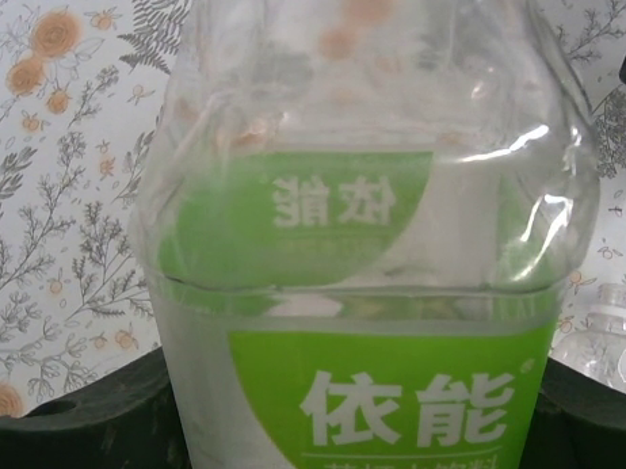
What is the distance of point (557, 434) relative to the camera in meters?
0.069

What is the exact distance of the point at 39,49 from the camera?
44.1 centimetres

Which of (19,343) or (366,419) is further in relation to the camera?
(19,343)

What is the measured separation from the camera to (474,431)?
0.231 feet

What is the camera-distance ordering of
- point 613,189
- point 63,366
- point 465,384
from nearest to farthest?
point 465,384 → point 613,189 → point 63,366

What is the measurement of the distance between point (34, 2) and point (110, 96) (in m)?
0.113

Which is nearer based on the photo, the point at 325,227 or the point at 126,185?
the point at 325,227

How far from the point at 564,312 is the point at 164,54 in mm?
350

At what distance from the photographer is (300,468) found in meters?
0.074

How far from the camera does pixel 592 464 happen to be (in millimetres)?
60

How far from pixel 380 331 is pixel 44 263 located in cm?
40.0

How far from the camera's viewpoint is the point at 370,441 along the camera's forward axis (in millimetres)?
71

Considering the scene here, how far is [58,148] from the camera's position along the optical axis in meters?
0.423

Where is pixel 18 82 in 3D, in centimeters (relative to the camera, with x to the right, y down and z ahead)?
(-23.5, -12.2, 43.9)

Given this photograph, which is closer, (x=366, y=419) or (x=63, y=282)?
(x=366, y=419)

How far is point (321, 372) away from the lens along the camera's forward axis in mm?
69

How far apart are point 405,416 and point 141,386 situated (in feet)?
0.144

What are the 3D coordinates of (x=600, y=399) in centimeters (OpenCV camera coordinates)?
(4.4, 2.5, 7.8)

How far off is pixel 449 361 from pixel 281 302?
2.3 cm

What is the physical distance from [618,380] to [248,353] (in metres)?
0.338

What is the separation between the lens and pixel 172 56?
0.421 m

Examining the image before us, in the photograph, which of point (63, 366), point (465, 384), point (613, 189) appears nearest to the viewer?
point (465, 384)

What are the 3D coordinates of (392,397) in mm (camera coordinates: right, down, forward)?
(10, 21, 68)
